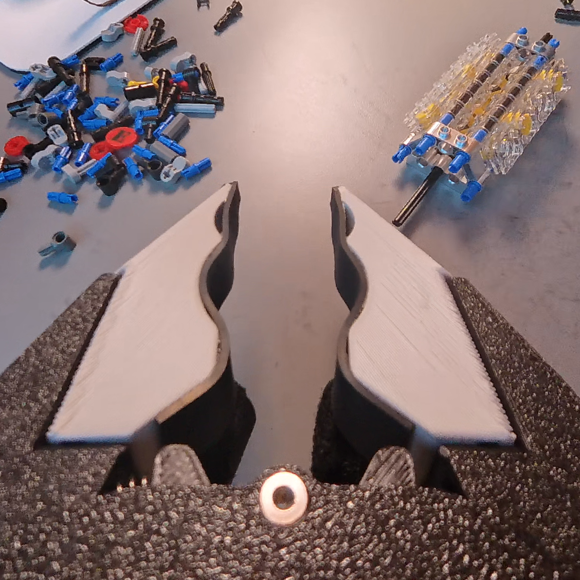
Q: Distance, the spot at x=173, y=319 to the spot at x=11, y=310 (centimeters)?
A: About 14.2 cm.
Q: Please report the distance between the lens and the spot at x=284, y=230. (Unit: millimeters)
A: Somewhere near 189 mm.
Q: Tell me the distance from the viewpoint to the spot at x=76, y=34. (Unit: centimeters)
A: Depth: 25.0 cm.
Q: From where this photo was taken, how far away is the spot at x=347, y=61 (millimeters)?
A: I'd estimate 226 mm.
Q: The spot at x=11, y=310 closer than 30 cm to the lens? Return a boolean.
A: true
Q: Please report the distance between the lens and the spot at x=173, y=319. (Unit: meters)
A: Maybe 0.085 m.
